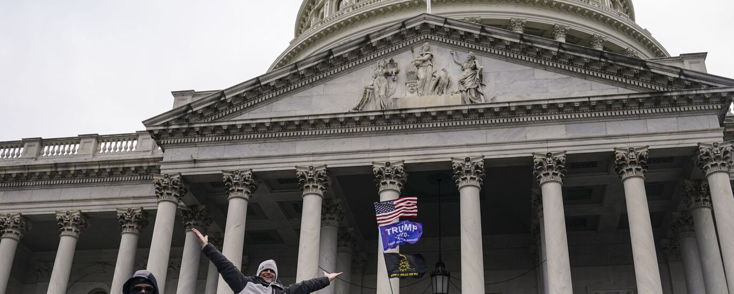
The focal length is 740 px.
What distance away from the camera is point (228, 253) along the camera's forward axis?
23004mm

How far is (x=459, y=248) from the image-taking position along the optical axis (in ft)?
102

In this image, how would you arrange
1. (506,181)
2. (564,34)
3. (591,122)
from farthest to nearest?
(564,34)
(506,181)
(591,122)

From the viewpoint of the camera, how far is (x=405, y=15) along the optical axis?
145 feet

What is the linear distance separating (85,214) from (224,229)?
546cm

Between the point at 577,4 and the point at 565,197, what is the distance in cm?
2003

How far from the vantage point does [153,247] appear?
2416 cm

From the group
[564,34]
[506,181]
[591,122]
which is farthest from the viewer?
[564,34]

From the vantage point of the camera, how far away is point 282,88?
84.5 ft

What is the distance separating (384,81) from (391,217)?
261 inches

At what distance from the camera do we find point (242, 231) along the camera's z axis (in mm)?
23691

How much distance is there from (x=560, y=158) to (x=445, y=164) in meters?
3.60

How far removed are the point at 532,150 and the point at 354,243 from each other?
9499 mm

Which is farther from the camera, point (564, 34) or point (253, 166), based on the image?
point (564, 34)

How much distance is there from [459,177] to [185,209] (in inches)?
397

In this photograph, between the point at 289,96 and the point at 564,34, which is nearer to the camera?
the point at 289,96

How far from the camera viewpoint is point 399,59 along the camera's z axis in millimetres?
25839

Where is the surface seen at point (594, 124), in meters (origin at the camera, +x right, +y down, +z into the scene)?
(7.21, -0.72, 23.24)

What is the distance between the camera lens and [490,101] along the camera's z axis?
24.1m

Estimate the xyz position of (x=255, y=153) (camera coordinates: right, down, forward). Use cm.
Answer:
(-375, 22, 2502)

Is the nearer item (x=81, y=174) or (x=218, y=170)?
(x=218, y=170)

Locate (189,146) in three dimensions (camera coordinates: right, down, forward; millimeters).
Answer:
(-6124, -31, 25588)

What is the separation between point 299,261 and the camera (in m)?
22.8
